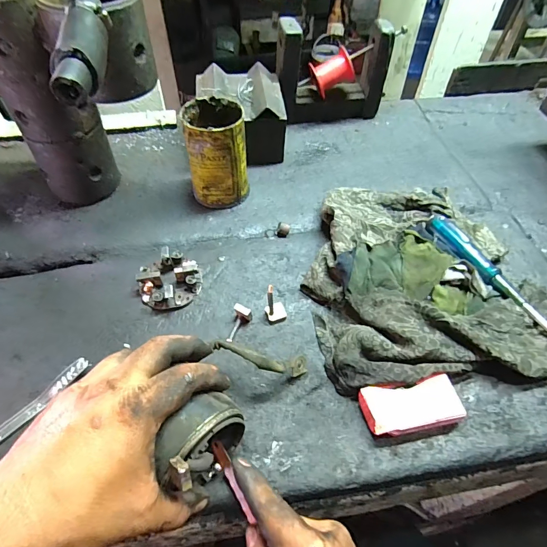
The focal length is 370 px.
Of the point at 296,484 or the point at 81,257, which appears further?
the point at 81,257

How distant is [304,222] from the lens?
0.486 meters

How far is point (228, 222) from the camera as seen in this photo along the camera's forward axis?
19.01 inches

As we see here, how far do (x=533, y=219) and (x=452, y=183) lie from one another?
111 millimetres

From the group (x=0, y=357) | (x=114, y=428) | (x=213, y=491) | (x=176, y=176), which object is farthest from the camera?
(x=176, y=176)

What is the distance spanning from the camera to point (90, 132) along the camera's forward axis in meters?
0.440

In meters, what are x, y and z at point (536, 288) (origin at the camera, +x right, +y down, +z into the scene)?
(0.273, 0.016, 0.388)

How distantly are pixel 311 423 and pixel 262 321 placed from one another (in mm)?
115

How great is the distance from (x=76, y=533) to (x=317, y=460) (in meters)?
0.182

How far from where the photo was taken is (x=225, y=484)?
30.6cm

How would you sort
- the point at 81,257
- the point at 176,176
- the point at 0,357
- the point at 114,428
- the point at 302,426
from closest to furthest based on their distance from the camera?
the point at 114,428 → the point at 302,426 → the point at 0,357 → the point at 81,257 → the point at 176,176

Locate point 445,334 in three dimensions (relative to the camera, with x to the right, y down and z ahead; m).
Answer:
(0.162, 0.058, 0.354)

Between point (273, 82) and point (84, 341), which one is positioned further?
point (273, 82)

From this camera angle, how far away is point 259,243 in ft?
1.521

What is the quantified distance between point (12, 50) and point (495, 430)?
56.1 cm

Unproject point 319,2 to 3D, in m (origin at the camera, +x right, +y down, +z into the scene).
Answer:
(0.112, -0.666, 0.921)

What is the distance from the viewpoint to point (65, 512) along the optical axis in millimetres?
206

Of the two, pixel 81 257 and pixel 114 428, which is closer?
pixel 114 428

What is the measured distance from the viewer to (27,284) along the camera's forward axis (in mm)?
427

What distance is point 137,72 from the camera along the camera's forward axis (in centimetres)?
36.2

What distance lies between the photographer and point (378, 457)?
31.7 cm

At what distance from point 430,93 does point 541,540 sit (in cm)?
113.3

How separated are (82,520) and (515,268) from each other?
476 millimetres
